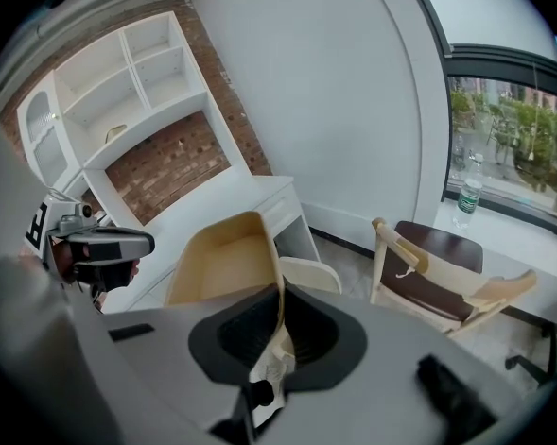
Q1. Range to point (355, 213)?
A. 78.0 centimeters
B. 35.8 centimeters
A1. A. 78.0 centimeters

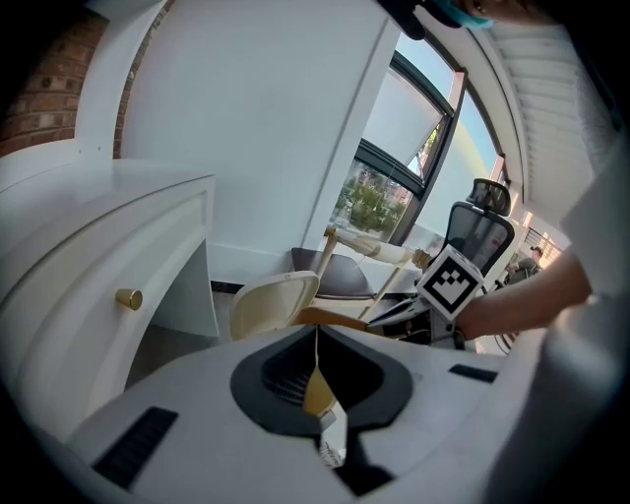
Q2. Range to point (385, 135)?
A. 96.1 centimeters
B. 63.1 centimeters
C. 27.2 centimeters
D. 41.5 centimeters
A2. A. 96.1 centimeters

